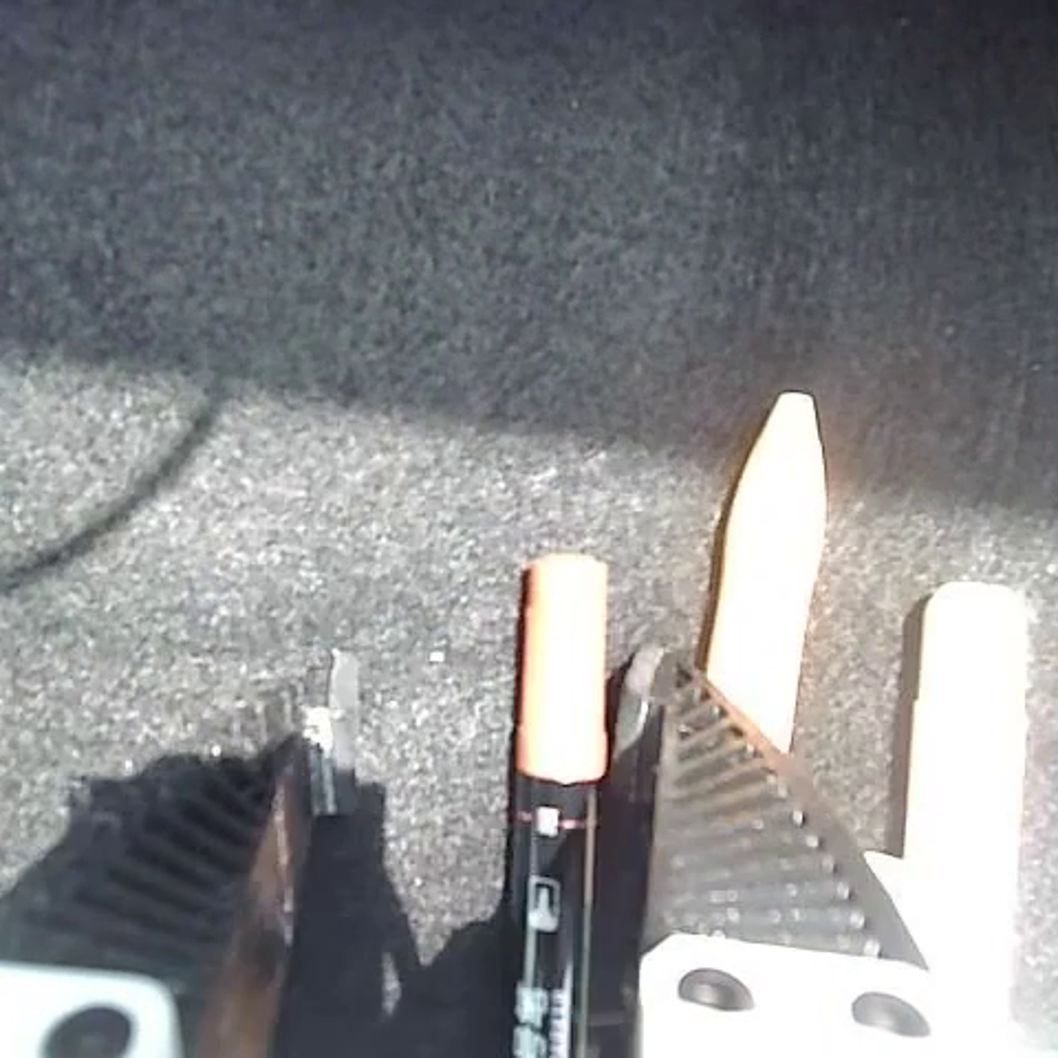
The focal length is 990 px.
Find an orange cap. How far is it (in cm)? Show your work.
Pixel: (563, 662)
Endpoints: (559, 781), (565, 554)
Size in the image = √((565 − 559)² + (781 − 554)²) = 227 px
Physical size ≈ 2.8 cm
Distance from the camera = focal length × physical size / size in the image = 990 × 2.8 / 227 = 12.2 cm
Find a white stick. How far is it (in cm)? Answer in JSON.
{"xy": [970, 726], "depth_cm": 12.8}
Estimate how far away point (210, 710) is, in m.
0.125
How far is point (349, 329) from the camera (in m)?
0.127
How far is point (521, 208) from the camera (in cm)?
13.0
